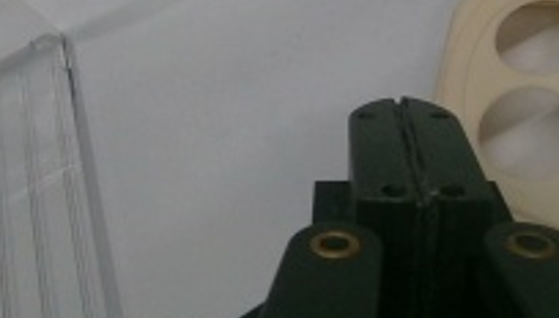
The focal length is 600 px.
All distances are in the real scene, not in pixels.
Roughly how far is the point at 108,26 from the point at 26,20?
1.24 inches

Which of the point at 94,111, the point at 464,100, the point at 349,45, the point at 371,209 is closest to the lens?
the point at 371,209

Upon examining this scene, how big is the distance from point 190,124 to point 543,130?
0.278ft

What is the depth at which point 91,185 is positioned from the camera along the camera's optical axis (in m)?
0.158

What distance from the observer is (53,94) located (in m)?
0.173

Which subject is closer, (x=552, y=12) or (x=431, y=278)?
(x=431, y=278)

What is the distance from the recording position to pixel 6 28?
191mm

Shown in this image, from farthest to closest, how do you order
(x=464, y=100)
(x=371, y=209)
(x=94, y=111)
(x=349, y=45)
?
(x=94, y=111), (x=349, y=45), (x=464, y=100), (x=371, y=209)

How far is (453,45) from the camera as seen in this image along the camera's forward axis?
124mm

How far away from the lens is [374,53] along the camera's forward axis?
0.459 feet

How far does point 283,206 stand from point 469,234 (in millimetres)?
73

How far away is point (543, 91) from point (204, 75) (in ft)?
0.277

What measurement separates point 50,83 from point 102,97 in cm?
1.9

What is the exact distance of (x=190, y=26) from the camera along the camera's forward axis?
165mm

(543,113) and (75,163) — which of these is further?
(75,163)

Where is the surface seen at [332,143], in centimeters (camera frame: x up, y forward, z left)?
(0.4, 13.6, -1.2)

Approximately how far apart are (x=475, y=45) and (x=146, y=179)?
0.281ft

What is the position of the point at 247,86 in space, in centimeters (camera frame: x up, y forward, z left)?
(1.8, 15.0, 0.8)

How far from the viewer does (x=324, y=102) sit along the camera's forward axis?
140 millimetres

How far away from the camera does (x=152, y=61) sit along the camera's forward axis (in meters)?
0.166

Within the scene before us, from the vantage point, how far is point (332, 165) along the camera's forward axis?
0.438ft

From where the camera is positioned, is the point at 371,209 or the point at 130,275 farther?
the point at 130,275

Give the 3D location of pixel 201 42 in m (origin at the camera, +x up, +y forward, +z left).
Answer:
(0.032, 0.162, 0.021)
